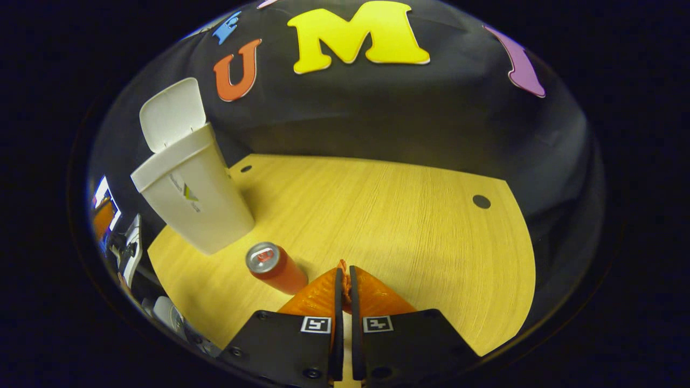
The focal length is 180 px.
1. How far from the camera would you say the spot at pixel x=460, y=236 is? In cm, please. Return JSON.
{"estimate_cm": 30}
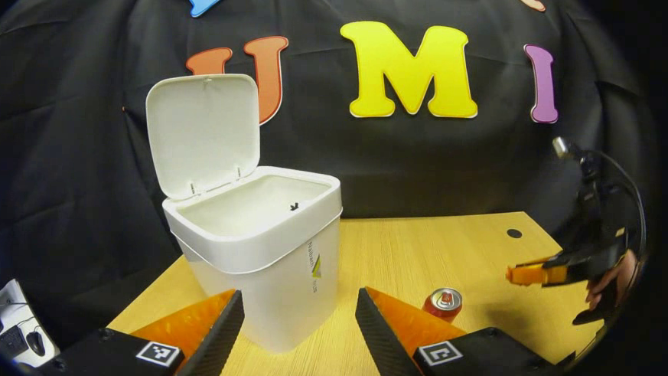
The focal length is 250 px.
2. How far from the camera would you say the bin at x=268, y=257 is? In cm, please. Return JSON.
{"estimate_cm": 23}
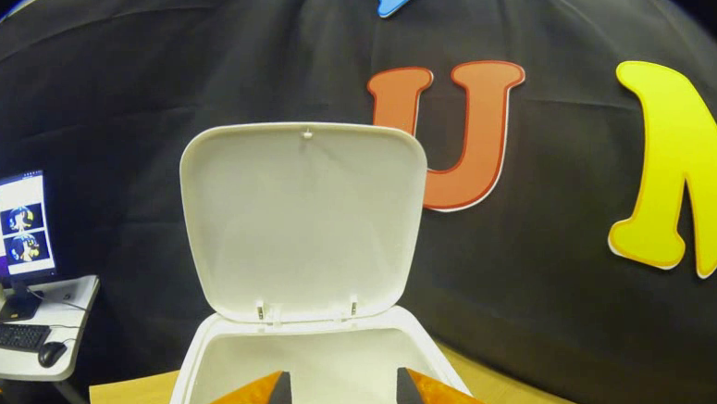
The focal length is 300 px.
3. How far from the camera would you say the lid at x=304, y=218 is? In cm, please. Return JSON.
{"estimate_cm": 23}
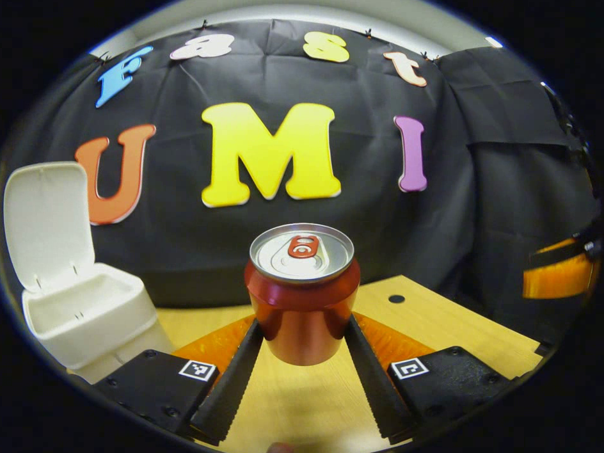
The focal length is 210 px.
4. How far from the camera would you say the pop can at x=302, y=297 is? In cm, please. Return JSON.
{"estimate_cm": 9}
